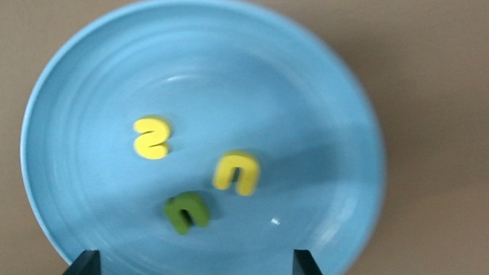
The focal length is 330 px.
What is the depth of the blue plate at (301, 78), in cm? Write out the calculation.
True span ~ 19.4 cm
Opposite edges: (20, 160), (384, 160)
Apparent span = 384 - 20 = 364 px
Depth = focal length * true span / apparent span = 330 * 19.4 / 364 = 17.6 cm
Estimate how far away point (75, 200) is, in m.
0.202
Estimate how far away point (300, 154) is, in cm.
18.8
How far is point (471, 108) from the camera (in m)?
0.179
